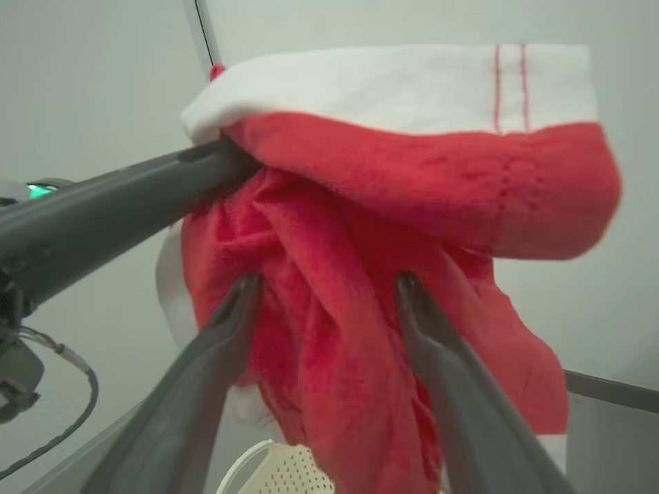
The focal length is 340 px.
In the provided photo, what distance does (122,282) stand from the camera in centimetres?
66.8

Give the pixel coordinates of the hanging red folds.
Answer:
[325,281]

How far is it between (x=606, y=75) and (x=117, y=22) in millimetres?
795

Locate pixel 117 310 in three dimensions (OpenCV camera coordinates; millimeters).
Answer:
(-417, 125, 662)

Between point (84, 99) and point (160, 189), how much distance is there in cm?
66.9

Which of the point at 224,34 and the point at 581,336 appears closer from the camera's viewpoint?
the point at 581,336

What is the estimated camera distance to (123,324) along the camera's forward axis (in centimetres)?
67.1

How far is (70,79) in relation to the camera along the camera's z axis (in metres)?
0.59

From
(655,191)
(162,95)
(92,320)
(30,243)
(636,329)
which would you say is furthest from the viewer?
(162,95)

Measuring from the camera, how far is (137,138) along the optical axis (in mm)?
681

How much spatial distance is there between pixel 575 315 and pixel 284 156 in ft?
2.15

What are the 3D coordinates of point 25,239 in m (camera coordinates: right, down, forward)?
(-0.086, -0.002, 0.095)

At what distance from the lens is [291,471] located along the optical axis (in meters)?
0.50

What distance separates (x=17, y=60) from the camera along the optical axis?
20.67 inches

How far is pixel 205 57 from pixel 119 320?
0.59 metres

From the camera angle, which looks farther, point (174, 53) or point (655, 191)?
point (174, 53)

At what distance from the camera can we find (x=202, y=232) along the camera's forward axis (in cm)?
12.0

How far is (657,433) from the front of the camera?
1.654ft
